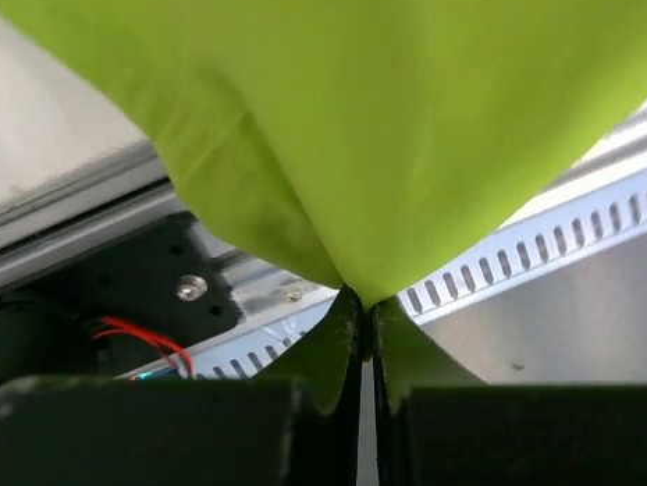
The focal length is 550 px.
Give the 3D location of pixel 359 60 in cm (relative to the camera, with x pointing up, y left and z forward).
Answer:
(7.4, -1.5, 21.6)

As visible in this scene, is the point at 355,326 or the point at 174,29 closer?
the point at 355,326

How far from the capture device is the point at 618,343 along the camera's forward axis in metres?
0.32

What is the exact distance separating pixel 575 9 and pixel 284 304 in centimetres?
20.2

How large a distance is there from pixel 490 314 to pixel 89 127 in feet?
0.76

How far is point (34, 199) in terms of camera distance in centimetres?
28.9

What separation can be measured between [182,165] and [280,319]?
105 millimetres

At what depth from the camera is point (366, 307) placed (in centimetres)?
11.6

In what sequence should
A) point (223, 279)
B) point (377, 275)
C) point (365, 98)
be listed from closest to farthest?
point (377, 275), point (365, 98), point (223, 279)

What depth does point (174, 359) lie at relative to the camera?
313mm

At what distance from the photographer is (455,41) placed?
219 millimetres

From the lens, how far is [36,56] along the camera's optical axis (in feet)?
0.79

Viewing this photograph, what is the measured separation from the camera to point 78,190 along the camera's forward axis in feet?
0.93

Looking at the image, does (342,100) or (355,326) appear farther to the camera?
(342,100)

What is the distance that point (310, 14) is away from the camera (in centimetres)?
21.3

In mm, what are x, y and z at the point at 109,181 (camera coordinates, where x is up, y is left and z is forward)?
(31, 106, 280)

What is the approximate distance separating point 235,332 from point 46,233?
111 mm

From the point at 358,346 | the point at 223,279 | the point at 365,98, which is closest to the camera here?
the point at 358,346

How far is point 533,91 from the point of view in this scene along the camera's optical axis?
0.23m

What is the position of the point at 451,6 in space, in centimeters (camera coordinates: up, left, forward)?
(9.8, -5.3, 21.6)

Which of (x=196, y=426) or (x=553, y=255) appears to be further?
(x=553, y=255)

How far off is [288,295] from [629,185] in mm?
195

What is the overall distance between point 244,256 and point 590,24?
198 millimetres
